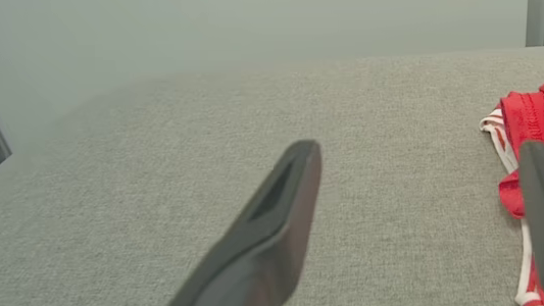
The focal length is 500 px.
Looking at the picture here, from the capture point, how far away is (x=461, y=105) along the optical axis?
0.37 metres

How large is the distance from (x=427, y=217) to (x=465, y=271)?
0.04 metres

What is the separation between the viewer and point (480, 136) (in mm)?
332

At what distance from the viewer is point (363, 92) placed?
0.43 metres

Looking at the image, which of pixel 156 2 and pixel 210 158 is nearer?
pixel 210 158

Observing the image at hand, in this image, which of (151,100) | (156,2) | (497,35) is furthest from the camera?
(156,2)

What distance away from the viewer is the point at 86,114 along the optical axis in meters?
0.54

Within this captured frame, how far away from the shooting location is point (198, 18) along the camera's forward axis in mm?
875

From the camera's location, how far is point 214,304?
0.237 feet

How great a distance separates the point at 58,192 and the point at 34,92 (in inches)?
27.00

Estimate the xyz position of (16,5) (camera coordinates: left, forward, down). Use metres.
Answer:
(0.410, 0.931, -0.245)

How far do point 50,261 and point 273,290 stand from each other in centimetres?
28.2

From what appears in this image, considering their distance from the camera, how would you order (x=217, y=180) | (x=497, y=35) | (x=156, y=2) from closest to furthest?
(x=217, y=180) < (x=497, y=35) < (x=156, y=2)

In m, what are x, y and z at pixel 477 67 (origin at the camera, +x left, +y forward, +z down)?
(-0.191, 0.439, -0.081)

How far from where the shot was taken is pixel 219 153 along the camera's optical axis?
0.39 metres

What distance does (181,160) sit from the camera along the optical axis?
396 millimetres

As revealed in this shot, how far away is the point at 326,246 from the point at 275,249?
205mm

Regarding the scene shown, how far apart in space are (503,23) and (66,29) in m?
0.74

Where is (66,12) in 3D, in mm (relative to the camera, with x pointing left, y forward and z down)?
(330, 919, -234)

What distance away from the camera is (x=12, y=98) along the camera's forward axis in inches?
40.88

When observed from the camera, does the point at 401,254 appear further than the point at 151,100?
No

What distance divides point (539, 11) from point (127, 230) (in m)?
0.71

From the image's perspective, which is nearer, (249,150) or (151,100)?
(249,150)
